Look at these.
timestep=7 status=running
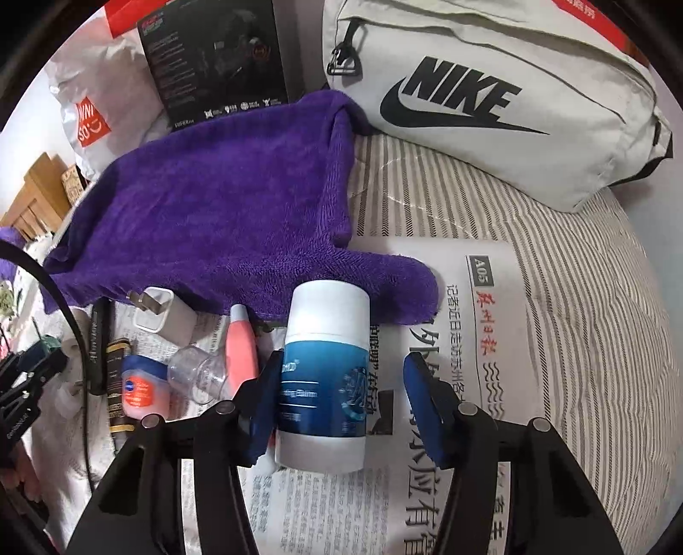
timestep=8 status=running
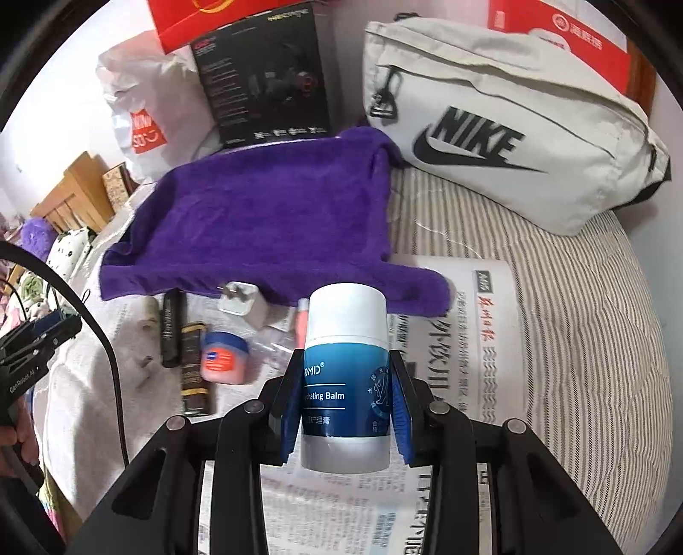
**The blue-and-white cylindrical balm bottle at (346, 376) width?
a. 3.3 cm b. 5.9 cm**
a.

